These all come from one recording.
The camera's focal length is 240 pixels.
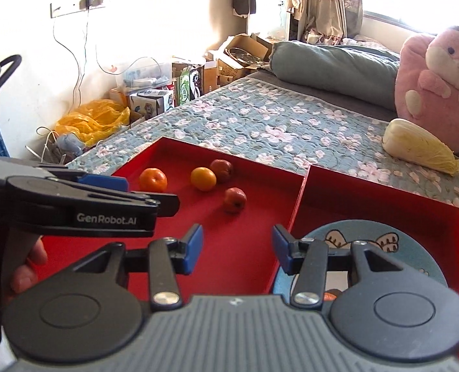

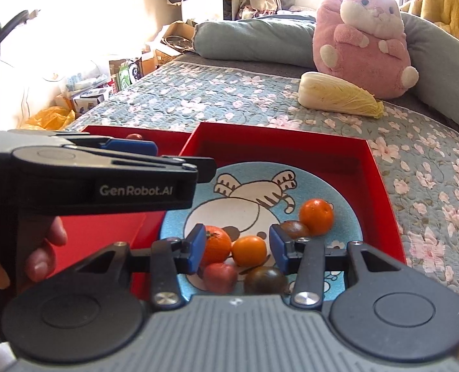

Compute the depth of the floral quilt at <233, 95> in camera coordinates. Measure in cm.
53.2 cm.
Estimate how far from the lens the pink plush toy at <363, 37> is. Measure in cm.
45.5 cm.
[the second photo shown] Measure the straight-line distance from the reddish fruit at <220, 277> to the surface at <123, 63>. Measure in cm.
155.9 cm.
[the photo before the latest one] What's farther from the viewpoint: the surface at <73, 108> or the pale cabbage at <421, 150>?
The surface at <73, 108>.
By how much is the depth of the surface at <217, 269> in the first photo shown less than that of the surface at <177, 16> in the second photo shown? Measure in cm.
167.5 cm.
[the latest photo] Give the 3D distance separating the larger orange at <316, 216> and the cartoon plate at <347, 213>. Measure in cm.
3.9 cm.
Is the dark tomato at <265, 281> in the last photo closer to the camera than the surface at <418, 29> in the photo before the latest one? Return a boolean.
True
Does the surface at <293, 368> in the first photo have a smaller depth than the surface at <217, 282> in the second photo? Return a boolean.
True
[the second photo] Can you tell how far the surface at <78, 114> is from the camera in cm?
105.3 cm.
